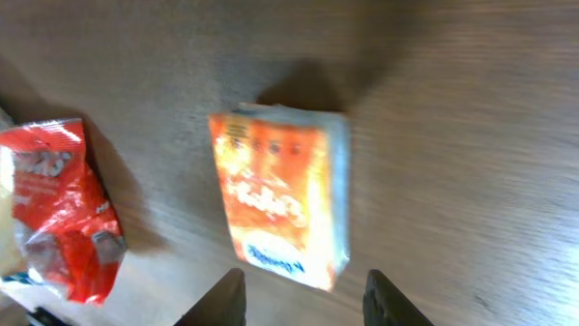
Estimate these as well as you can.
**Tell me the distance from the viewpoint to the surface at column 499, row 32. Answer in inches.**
3.8

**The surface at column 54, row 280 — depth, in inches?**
10.5

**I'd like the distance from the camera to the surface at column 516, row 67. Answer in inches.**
3.8

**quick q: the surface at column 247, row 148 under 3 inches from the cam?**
No.

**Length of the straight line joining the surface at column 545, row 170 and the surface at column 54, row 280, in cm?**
32.3

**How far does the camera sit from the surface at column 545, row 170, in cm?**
10.4

